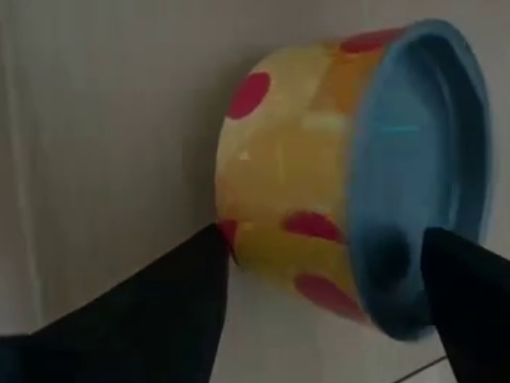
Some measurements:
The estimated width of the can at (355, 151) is 6.9 cm.
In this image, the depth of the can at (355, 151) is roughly 8.3 cm.
